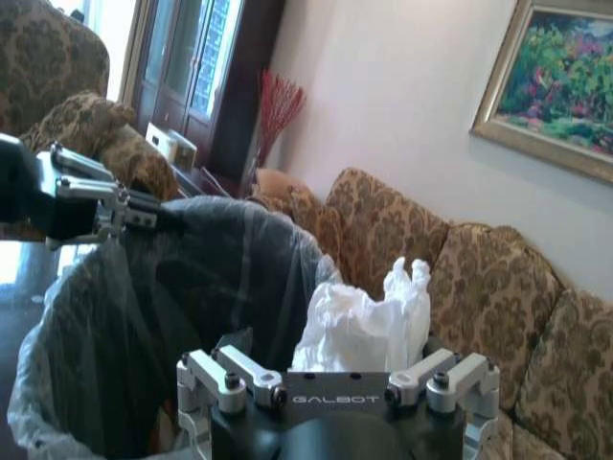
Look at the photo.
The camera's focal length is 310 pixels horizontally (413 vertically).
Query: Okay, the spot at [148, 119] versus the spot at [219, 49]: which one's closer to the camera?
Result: The spot at [219, 49].
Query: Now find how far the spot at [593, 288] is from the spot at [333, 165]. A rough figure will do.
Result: 1.6m.
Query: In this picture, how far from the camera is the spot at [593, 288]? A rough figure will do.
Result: 1.5m.
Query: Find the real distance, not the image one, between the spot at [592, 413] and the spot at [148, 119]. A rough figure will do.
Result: 3.8m.
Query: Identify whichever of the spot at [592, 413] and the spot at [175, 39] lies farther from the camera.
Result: The spot at [175, 39].
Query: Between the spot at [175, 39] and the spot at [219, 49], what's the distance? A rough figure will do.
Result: 0.7m.
